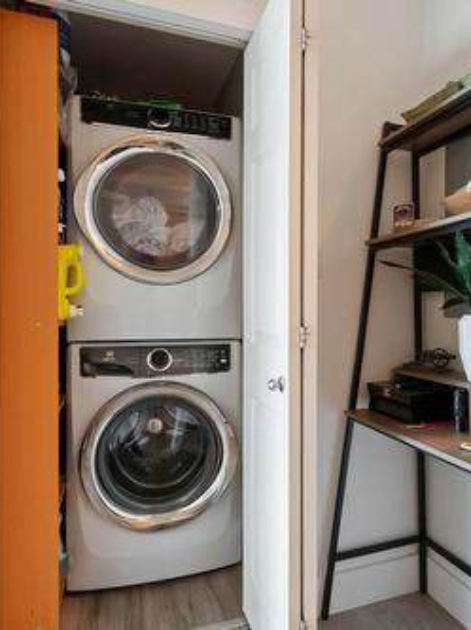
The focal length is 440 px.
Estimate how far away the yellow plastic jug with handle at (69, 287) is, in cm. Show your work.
Endpoints: (68, 243), (69, 319)
Real size ≈ 26.1 cm
Size in pixels = √((69 − 68)² + (319 − 243)²) = 76 px
Depth = focal length × real size ÷ size in pixels = 440 × 26.1 ÷ 76 = 151.1 cm
